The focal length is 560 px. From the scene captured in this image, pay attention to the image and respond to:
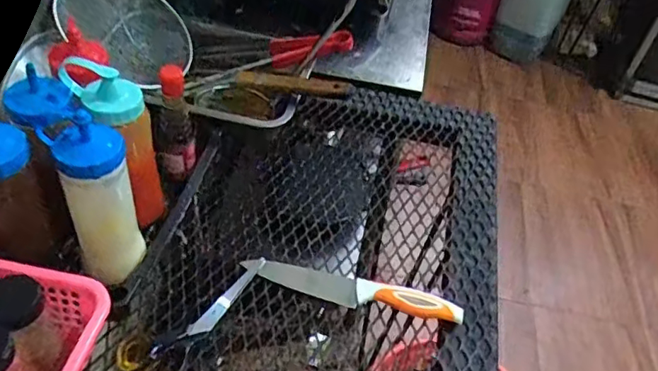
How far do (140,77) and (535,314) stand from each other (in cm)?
129.8

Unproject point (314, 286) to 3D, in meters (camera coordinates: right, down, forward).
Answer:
(-0.016, 0.113, 0.625)

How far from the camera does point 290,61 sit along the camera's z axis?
837 millimetres

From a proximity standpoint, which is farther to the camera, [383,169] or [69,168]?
[383,169]

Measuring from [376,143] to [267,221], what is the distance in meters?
0.22

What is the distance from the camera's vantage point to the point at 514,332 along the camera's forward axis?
5.040 ft

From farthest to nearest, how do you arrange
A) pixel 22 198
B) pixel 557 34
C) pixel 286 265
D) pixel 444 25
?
pixel 557 34, pixel 444 25, pixel 286 265, pixel 22 198

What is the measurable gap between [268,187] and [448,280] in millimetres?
260

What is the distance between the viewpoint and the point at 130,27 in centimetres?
81.5

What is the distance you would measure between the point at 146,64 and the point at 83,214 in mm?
355

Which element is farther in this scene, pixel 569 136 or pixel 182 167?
pixel 569 136

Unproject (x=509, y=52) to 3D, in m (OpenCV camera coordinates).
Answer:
(0.803, -0.592, 2.479)

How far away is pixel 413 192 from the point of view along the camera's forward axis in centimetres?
75.0

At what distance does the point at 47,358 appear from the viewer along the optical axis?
501mm

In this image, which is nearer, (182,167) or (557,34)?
(182,167)

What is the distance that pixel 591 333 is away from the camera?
163.3 cm

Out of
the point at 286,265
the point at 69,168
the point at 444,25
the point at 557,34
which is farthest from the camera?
the point at 557,34

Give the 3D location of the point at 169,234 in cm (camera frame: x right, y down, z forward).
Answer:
(-19.1, 5.9, 66.4)

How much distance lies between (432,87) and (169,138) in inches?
69.10

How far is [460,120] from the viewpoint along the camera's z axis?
856 mm

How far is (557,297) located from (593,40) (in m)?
1.44

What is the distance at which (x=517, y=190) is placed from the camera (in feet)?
6.16

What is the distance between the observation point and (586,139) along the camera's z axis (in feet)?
6.92
